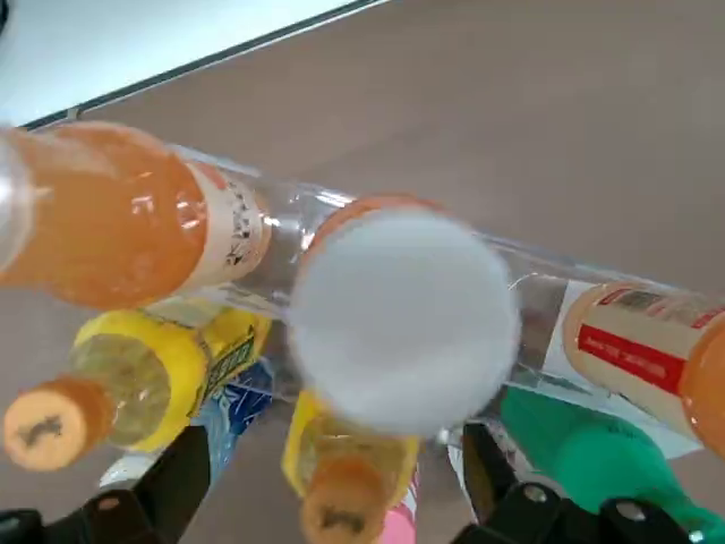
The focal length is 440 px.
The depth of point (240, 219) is 7.9 inches.
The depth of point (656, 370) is 7.0 inches.
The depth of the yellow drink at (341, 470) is 6.6 inches.
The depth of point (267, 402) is 17.7 inches.
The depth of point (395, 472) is 7.6 inches.
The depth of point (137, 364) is 7.1 inches.
